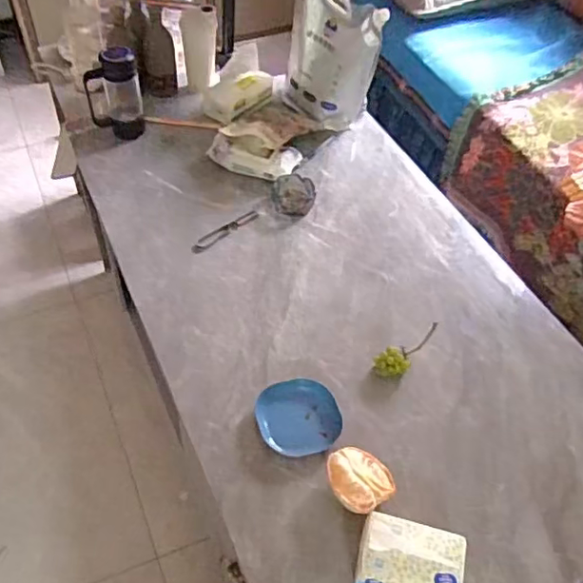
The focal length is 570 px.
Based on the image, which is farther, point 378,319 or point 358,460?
point 378,319

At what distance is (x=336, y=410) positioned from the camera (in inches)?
34.98

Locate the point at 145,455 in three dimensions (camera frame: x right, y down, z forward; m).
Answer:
(-0.351, 0.392, 1.297)

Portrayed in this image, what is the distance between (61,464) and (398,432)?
83.9 cm

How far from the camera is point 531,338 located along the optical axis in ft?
3.453

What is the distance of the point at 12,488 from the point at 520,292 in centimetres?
115.8

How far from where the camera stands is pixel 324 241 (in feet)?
3.785

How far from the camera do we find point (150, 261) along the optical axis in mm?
1090

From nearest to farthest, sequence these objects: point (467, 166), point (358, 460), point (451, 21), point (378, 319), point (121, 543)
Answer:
point (358, 460)
point (378, 319)
point (121, 543)
point (467, 166)
point (451, 21)

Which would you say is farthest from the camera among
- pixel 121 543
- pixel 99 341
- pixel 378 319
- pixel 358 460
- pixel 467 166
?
pixel 467 166

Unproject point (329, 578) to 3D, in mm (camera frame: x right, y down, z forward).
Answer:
(51, 389, 739)

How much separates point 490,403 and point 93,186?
89.4 centimetres

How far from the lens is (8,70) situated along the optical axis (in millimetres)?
2363

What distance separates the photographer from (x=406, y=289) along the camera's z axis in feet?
3.586

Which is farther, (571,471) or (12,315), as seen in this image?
(12,315)

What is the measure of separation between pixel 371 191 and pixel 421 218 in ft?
0.401

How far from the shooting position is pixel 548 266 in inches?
58.99

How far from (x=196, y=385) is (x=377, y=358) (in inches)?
11.96

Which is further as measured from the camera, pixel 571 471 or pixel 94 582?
pixel 94 582

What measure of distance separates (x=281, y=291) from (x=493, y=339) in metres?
0.384

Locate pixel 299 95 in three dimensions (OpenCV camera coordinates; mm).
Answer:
(11, -441, 1371)

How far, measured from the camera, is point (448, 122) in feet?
5.709

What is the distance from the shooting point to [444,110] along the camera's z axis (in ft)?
5.745
